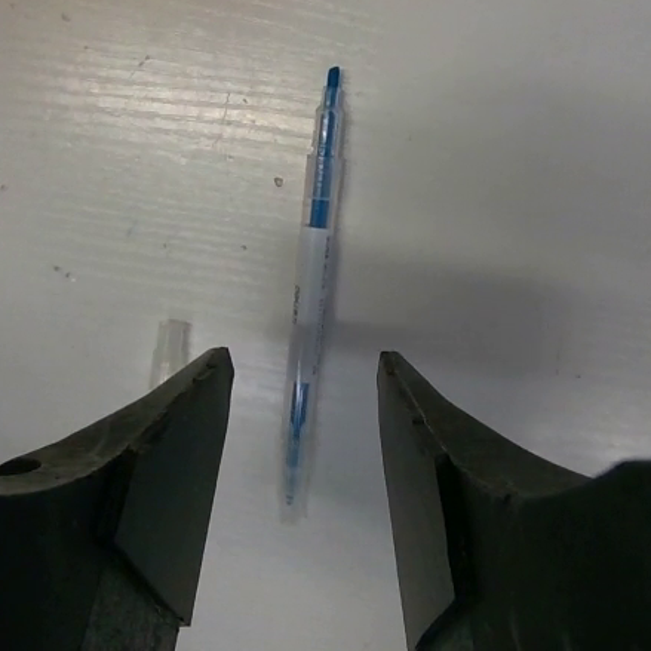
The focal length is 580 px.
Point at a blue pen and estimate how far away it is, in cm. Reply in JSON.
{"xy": [326, 165], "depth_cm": 16.9}
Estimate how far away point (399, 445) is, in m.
0.10
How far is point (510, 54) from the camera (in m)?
0.16
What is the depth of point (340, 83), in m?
0.17
